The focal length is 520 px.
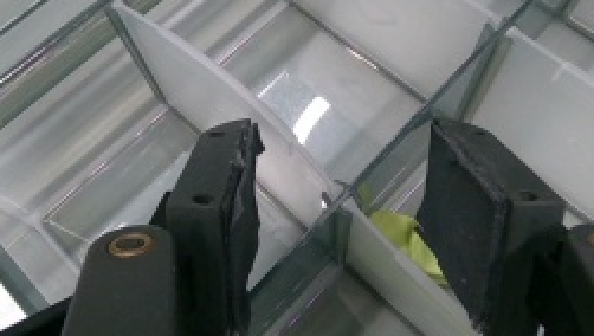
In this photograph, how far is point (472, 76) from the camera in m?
0.107

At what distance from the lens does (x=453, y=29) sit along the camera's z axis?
4.44 inches

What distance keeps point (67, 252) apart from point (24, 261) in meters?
0.012

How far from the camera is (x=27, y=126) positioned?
145mm

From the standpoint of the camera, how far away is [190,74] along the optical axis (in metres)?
0.109

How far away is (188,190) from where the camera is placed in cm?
6.9

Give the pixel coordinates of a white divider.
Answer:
(398, 280)

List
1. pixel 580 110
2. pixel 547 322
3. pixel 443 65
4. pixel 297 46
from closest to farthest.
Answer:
pixel 547 322, pixel 580 110, pixel 443 65, pixel 297 46

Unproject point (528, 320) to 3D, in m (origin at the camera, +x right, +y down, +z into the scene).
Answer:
(0.030, 0.020, 0.066)

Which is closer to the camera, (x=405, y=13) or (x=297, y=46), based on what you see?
(x=405, y=13)

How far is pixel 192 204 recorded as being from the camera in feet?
0.216

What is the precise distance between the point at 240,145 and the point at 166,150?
64 mm

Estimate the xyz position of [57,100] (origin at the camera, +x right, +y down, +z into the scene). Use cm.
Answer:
(-6.8, -1.9, 14.7)

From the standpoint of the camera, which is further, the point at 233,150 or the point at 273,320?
the point at 273,320

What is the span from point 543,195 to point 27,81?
0.314ft

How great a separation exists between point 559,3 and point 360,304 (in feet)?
0.310

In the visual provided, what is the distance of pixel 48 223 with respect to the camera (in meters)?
0.134

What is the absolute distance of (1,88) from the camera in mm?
100
